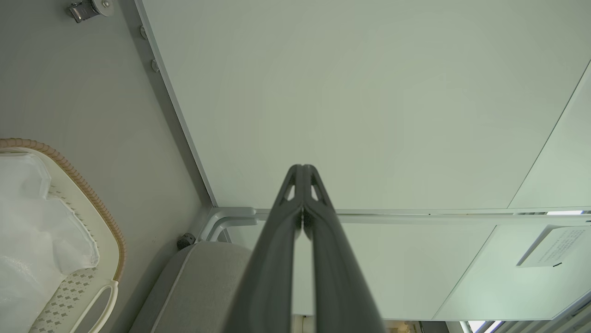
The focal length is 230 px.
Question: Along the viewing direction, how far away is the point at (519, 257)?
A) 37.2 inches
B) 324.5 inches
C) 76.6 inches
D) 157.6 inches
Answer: A)

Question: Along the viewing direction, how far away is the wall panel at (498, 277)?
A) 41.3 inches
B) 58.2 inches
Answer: A)

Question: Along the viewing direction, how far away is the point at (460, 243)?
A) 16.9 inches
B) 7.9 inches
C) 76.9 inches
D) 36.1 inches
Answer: D)

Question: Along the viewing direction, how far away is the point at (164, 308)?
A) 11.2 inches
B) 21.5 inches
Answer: B)

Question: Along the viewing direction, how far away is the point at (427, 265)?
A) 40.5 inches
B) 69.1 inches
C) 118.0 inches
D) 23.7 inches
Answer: A)

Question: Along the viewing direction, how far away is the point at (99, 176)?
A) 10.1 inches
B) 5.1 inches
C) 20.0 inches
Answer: C)

